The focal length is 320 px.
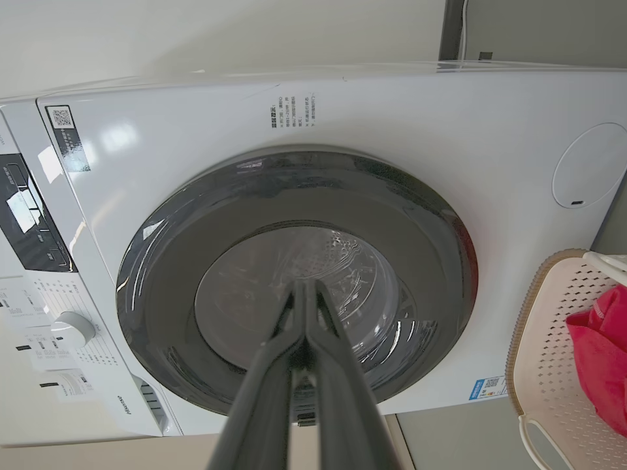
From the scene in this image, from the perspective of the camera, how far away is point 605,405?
0.42 m

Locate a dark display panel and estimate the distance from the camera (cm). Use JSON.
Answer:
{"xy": [17, 211], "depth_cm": 40.2}

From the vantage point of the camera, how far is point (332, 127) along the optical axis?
0.38 metres

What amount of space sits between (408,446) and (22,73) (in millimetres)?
1964

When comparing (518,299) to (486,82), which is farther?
(518,299)

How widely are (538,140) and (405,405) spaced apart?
0.51 meters

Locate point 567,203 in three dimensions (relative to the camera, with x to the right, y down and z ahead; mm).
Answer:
(370, -45, 476)

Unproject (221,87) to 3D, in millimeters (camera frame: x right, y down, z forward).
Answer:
(-100, -160, 356)

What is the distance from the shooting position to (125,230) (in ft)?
1.36

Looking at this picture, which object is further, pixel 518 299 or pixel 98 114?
pixel 518 299

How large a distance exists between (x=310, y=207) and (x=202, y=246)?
14.1 cm

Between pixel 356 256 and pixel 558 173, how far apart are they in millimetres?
299

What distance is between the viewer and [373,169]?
36.9 centimetres

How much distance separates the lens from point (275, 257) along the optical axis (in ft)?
1.56

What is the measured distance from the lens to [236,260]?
17.92 inches

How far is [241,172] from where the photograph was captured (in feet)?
1.15

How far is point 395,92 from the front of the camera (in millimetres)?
383

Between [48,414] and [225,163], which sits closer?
[225,163]
